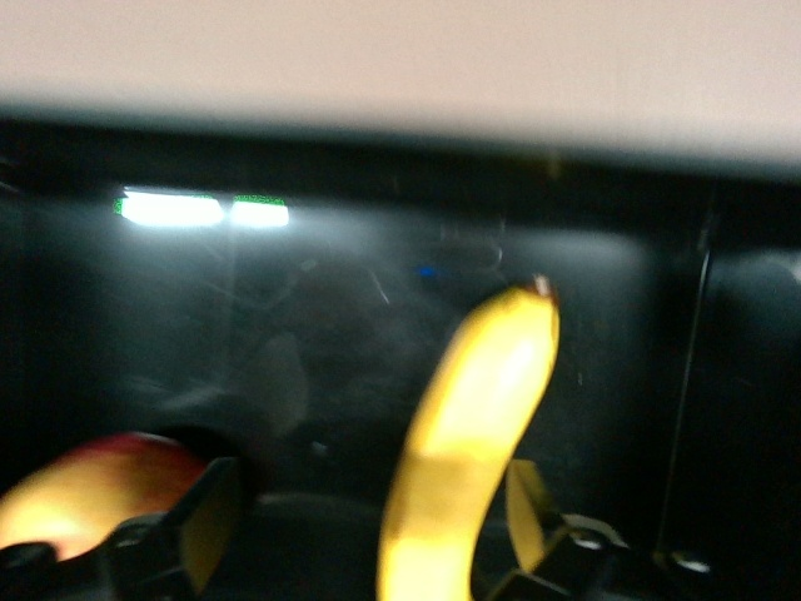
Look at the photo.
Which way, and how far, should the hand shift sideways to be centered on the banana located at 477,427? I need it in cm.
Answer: right: 3.5
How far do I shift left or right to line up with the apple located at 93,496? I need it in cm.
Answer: left: 9.2
